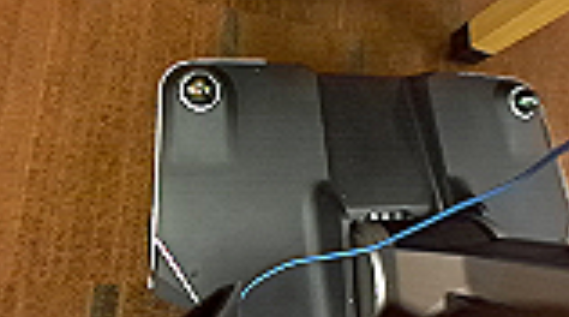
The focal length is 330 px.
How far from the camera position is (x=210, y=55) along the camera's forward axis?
75.0cm

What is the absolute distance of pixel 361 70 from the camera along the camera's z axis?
33.15 inches

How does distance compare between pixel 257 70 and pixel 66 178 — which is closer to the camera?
pixel 257 70

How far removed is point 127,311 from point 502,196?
70.2 cm

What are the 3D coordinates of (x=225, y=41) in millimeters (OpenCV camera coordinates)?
(-139, -274, 765)

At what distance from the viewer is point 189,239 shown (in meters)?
0.402

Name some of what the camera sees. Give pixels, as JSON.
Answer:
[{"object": "thin blue cable", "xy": [451, 214]}]

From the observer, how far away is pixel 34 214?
636 millimetres

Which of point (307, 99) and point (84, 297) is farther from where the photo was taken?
point (84, 297)

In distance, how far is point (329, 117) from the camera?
521 mm

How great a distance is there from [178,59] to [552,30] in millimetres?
1127

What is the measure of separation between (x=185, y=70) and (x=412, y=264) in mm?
365

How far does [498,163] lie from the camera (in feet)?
1.738

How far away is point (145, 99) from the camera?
707 mm

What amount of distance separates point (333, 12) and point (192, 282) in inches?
28.97

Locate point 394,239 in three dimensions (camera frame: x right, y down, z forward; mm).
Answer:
(112, 83, 334)

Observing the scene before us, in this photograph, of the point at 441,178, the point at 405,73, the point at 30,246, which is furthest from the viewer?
the point at 405,73

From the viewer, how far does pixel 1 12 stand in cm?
67.8
